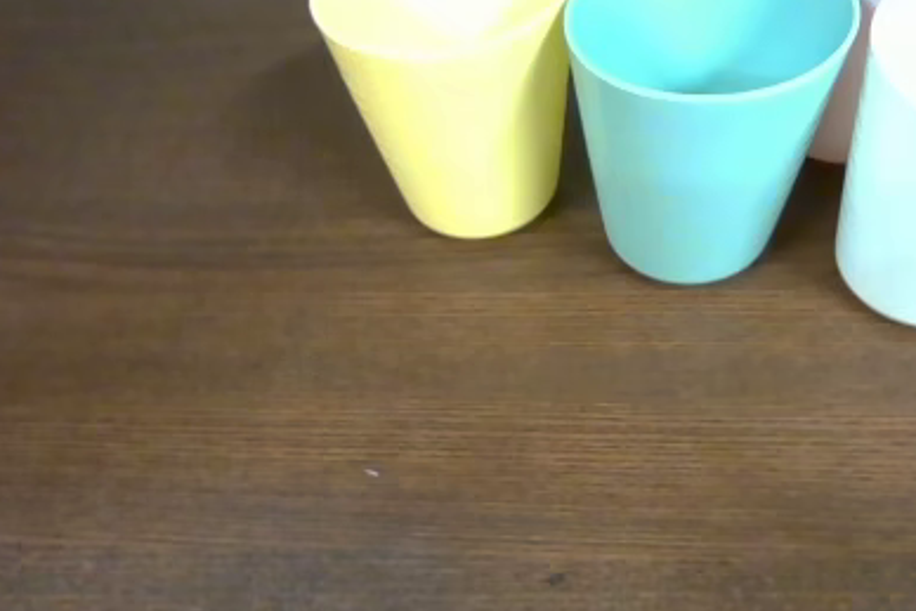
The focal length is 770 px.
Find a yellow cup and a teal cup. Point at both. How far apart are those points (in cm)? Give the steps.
Yellow cup: pixel (485, 74), depth ≈ 21.2 cm
Teal cup: pixel (709, 48), depth ≈ 24.5 cm
Offset across the image ≈ 7.3 cm
Depth offset = 24.5 - 21.2 = 3.3 cm
Straight-line distance = sqrt(offset across the image^2 + depth offset^2) = sqrt(7.3^2 + 3.3^2) = 8.0 cm
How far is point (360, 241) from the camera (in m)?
0.285
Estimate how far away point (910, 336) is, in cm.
24.4
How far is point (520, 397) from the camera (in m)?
0.244
